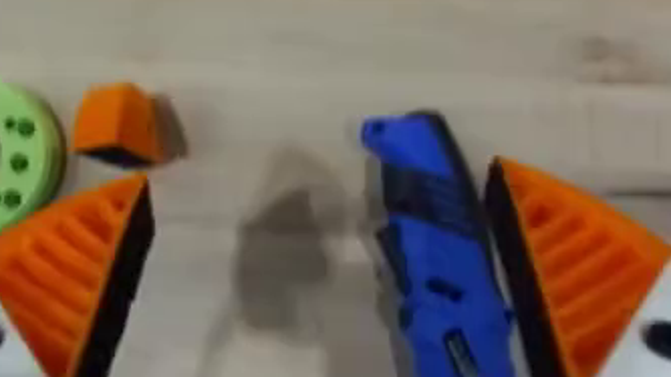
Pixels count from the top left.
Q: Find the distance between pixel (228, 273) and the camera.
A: Approx. 39.2cm
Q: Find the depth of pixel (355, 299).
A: Approx. 39.2cm
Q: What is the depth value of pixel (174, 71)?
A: Approx. 40.0cm
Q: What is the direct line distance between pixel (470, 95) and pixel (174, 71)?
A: Approx. 16.2cm
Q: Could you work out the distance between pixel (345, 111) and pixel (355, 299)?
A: Approx. 10.0cm
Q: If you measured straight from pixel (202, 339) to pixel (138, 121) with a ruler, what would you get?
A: Approx. 12.0cm
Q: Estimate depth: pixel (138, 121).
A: Approx. 35.4cm
